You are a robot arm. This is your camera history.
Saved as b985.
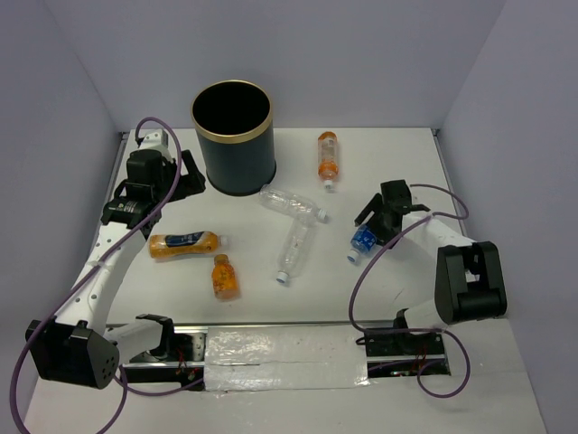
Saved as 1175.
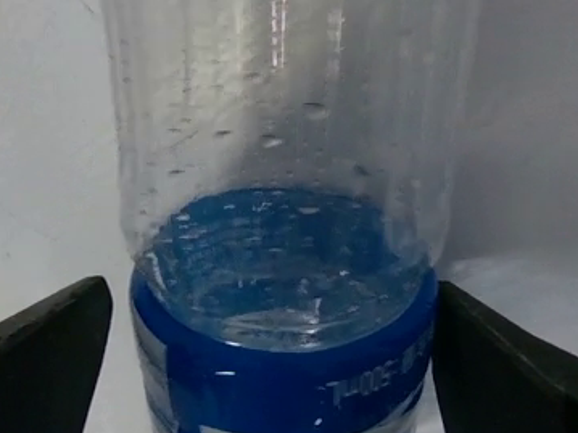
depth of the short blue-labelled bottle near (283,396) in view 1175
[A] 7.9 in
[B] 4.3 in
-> [B] 4.3 in
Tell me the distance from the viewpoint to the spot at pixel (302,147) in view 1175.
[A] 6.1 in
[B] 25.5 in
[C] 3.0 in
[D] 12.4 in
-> [A] 6.1 in
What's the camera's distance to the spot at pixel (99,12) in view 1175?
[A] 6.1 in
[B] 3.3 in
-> [A] 6.1 in
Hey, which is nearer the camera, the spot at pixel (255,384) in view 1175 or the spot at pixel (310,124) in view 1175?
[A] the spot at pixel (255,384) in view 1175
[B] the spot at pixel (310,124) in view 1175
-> [A] the spot at pixel (255,384) in view 1175
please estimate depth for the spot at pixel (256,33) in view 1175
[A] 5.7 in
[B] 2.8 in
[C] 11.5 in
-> [A] 5.7 in
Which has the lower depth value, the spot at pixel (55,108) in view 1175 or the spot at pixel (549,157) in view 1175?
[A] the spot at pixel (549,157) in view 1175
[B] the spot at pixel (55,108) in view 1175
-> [A] the spot at pixel (549,157) in view 1175
